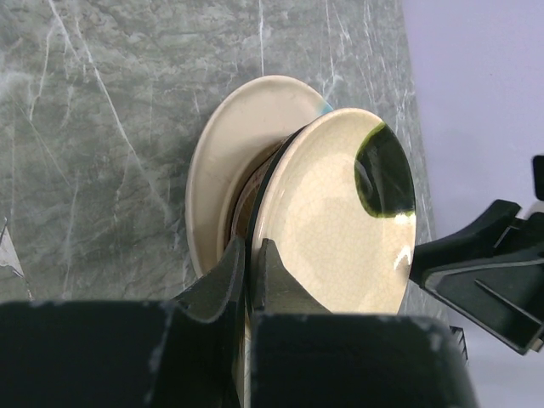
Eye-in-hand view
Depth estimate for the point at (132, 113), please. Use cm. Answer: 22.2
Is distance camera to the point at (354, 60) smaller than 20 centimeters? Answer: No
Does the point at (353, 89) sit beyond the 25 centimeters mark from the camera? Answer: Yes
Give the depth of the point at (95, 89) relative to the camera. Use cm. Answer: 20.6
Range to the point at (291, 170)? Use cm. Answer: 16.2
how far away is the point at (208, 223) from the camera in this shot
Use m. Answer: 0.201
